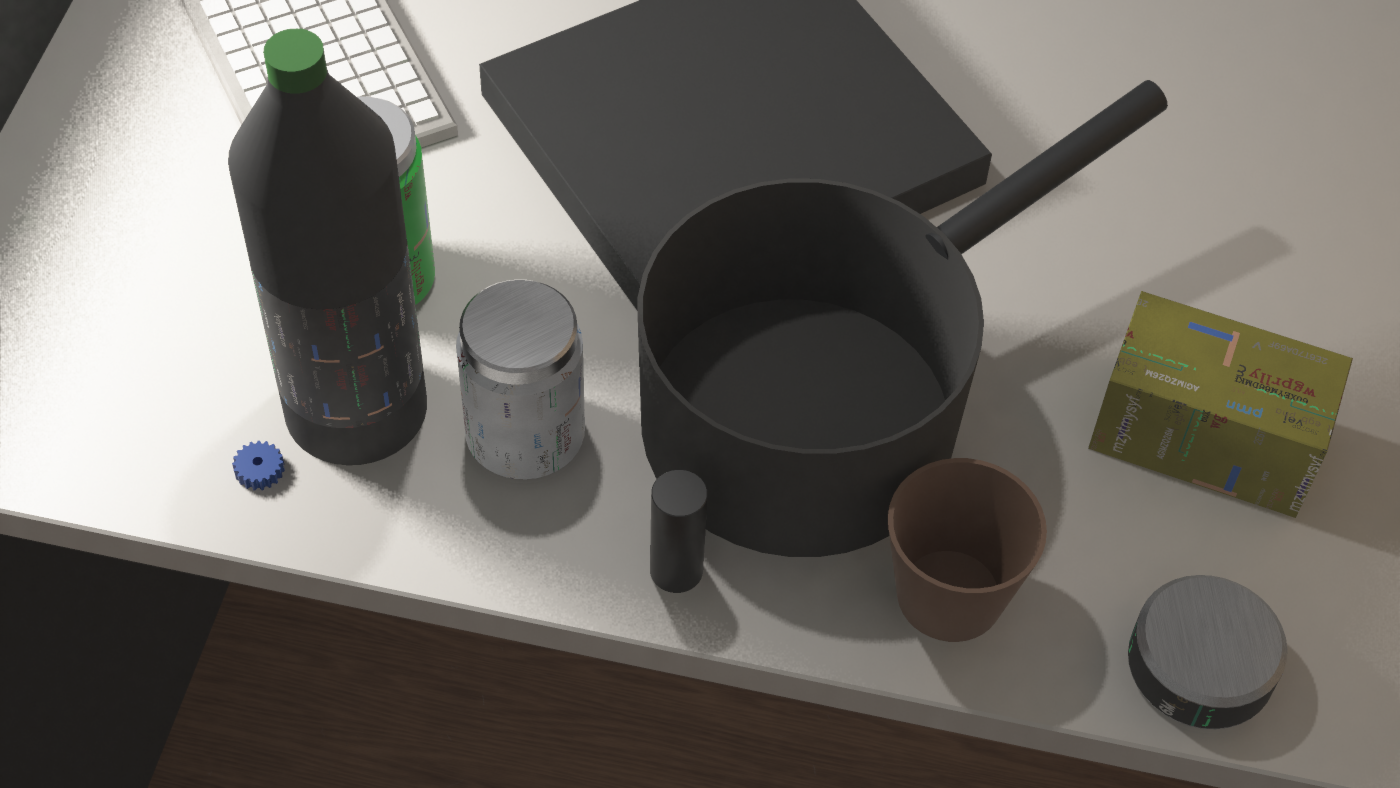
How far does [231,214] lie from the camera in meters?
1.42

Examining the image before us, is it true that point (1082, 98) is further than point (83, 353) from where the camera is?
Yes

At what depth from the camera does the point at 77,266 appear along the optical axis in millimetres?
1394

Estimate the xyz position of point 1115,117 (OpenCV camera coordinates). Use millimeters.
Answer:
(251, -167, 1306)

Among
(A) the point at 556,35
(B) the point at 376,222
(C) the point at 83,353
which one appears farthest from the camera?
(A) the point at 556,35

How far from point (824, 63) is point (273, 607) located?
952mm

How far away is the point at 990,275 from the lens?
141.1 centimetres

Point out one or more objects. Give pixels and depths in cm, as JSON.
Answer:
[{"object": "bottle", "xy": [329, 258], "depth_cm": 115.1}, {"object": "cylinder", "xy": [678, 530], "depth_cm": 120.9}]

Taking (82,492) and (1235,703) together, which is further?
(82,492)

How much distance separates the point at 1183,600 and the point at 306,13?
0.72 m

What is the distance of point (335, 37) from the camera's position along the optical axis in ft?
4.92

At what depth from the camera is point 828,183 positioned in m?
1.30

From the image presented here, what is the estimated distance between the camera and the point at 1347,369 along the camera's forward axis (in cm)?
128.3

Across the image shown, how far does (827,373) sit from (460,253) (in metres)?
0.25

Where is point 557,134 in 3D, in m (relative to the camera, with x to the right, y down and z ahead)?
(-0.094, -0.172, 1.429)

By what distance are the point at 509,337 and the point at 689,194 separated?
22.2 cm

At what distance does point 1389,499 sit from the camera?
1319 mm

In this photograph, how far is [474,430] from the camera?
1282 mm
